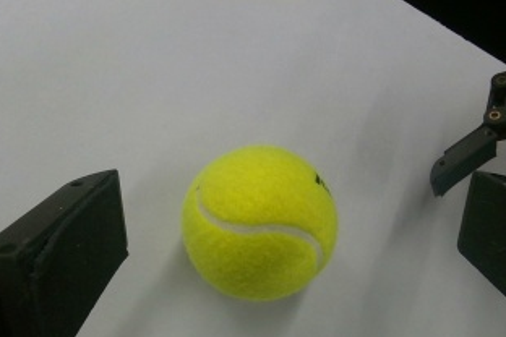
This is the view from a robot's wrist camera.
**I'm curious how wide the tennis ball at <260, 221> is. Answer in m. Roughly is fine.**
Roughly 0.06 meters

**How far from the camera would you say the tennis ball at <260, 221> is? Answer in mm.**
Roughly 123 millimeters

